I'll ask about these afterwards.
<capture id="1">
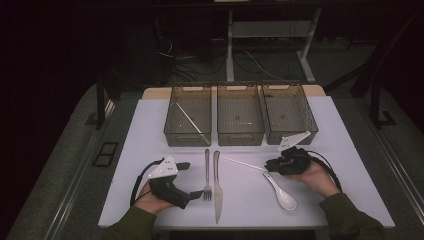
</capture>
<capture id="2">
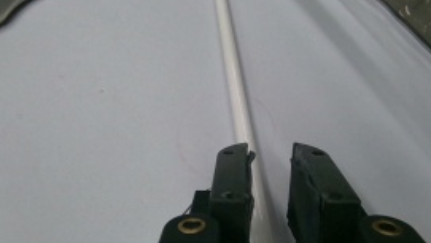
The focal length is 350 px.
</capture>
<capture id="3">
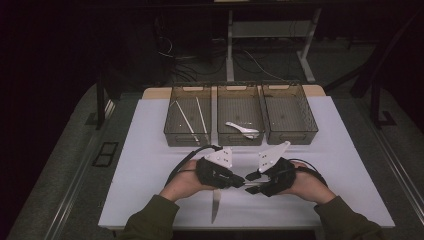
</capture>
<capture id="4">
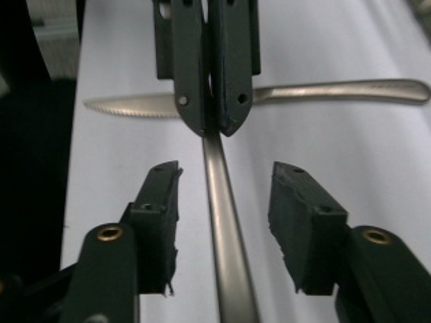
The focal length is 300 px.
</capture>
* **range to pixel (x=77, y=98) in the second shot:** 157 mm.
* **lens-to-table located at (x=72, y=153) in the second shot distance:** 144 mm.
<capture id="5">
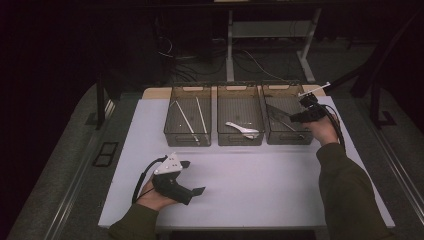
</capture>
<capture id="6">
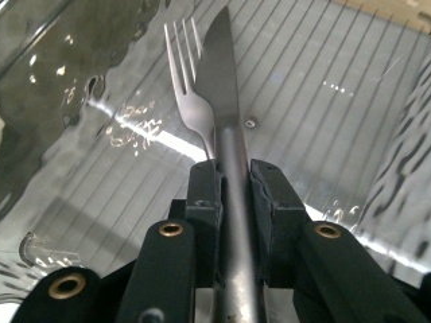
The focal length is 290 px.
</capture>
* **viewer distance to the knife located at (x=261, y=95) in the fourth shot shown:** 207 mm.
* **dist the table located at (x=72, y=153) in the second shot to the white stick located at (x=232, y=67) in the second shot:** 76 mm.
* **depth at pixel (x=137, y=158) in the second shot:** 139 mm.
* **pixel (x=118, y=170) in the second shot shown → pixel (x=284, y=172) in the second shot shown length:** 64 mm.
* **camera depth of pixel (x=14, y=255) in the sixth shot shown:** 149 mm.
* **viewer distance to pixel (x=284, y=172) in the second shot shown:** 125 mm.
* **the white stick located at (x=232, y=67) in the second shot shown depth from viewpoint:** 152 mm.
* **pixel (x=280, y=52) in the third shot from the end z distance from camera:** 230 mm.
